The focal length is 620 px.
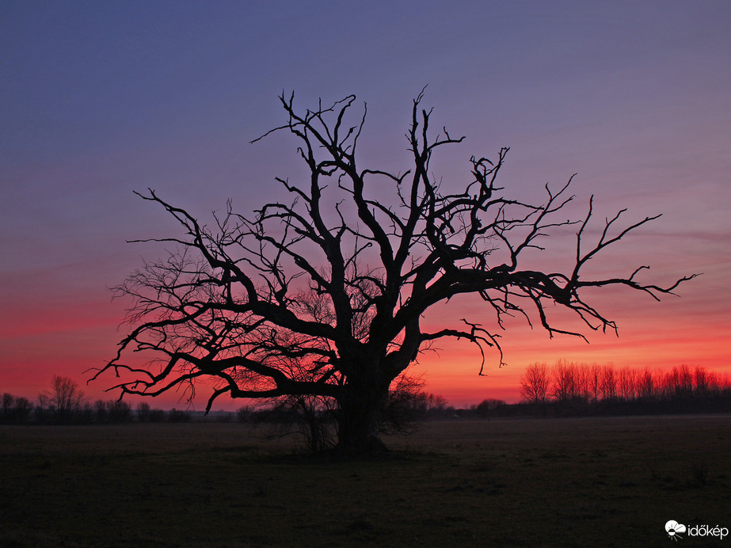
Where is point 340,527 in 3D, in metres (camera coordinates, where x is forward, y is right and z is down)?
(9.56, -0.38, 3.92)

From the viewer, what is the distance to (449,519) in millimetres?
9934

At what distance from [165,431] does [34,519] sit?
5344cm

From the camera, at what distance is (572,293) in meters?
18.3

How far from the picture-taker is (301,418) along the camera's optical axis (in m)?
20.6

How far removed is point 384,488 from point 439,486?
123cm

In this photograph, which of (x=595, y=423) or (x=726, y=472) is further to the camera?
(x=595, y=423)

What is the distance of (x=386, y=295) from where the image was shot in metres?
18.7

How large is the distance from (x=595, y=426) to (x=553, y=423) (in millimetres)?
16564

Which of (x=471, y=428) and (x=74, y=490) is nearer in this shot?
(x=74, y=490)

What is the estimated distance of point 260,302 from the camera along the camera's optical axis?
62.0ft

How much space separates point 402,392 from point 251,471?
688cm

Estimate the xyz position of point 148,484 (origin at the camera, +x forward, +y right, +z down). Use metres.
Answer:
(14.04, -4.93, 4.78)

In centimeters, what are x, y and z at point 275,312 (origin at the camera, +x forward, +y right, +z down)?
(1901, -278, 118)

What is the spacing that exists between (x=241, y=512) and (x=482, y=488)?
511 centimetres

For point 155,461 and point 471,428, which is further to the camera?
point 471,428

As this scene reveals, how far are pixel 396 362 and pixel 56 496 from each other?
10.8 meters

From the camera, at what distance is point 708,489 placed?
11538mm

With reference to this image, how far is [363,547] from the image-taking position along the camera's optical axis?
27.3 feet

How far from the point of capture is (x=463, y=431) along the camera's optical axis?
54.5 m

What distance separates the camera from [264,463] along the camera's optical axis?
765 inches

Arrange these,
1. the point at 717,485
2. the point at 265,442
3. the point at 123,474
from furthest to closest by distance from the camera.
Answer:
the point at 265,442, the point at 123,474, the point at 717,485

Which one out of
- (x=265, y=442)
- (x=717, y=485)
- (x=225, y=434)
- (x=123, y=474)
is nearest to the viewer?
(x=717, y=485)
